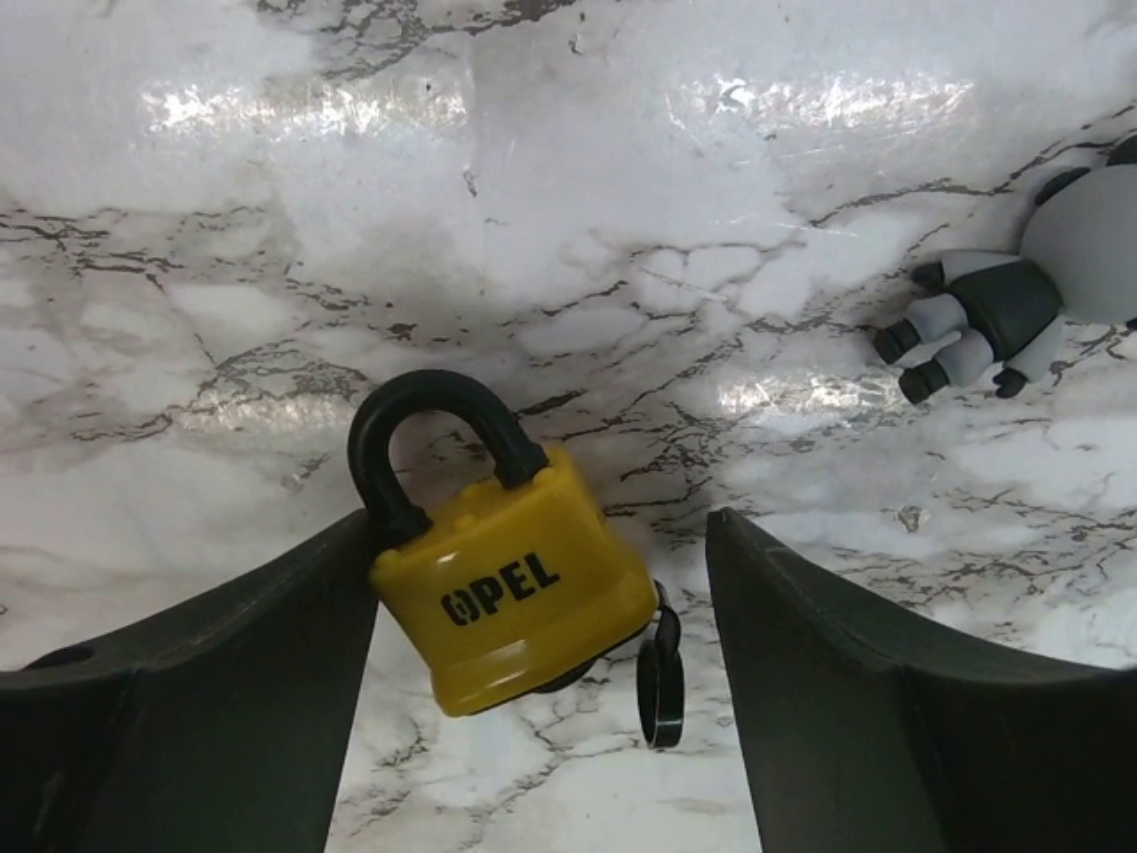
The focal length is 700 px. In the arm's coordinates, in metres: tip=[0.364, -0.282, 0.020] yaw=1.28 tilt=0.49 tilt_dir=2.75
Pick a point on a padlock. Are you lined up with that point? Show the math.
Padlock: pixel (510, 585)
Spot straight below the gripper: (543, 522)
Offset right in the picture ≈ -0.006 m
Offset up in the picture ≈ -0.001 m
Picture right, in the arm's axes = (cos(yaw), sin(yaw)) = (cos(1.28), sin(1.28)) = (0.287, 0.958)
Picture up, in the arm's axes = (-sin(yaw), cos(yaw)) = (-0.958, 0.287)
Move = offset right × picture right + offset up × picture up = -0.006 × (0.287, 0.958) + (-0.001) × (-0.958, 0.287) = (-0.001, -0.006) m
Target = tip + move = (0.364, -0.282) + (-0.001, -0.006) = (0.363, -0.288) m
Length of the move = √((-0.001)² + (-0.006)²) = 0.006 m
Lined up (within 0.02 m)? 0.006 < 0.02, so yes
